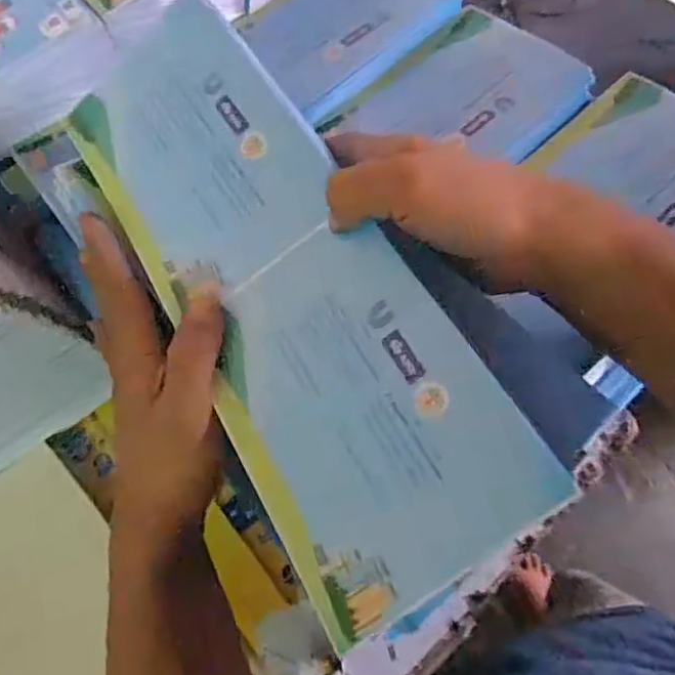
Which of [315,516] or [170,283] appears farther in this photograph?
[170,283]

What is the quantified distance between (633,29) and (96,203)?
81.1cm

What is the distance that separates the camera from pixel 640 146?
37.8cm

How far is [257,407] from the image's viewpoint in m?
0.29

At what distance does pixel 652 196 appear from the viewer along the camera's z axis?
0.37m

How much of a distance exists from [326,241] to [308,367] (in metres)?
0.06

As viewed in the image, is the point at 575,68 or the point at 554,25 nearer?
the point at 575,68

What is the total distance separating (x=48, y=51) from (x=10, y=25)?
0.03 m

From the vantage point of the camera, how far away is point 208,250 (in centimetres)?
31.6

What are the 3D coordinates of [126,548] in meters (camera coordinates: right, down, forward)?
(-0.099, 0.095, 0.311)

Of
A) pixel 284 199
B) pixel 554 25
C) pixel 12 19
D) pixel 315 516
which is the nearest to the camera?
pixel 315 516

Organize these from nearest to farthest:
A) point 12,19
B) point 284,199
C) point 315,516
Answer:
point 315,516, point 284,199, point 12,19

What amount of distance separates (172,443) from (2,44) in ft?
0.87

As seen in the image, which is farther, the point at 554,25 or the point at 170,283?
the point at 554,25

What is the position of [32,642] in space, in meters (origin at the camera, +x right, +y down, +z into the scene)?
(-0.262, 0.255, 0.579)

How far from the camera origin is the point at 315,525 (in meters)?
0.27

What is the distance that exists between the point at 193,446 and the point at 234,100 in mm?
170

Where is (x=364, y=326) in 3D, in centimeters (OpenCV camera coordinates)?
(1.1, -0.7, 27.9)

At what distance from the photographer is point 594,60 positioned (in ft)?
2.85

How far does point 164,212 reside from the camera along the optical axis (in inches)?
12.87

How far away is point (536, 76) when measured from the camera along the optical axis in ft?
1.28

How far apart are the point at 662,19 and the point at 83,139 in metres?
0.82

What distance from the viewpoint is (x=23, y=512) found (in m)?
0.63
